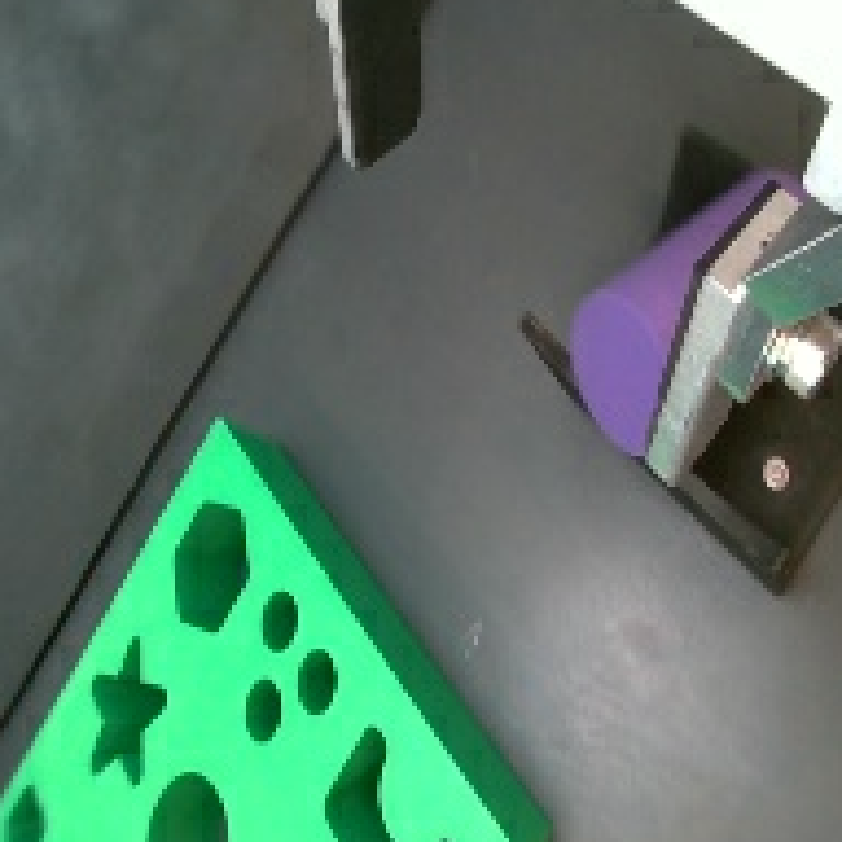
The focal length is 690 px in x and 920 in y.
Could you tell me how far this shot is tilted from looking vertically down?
approximately 32 deg

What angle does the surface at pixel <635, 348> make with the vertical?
approximately 35 deg

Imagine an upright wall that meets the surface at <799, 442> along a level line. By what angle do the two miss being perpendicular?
approximately 1 deg

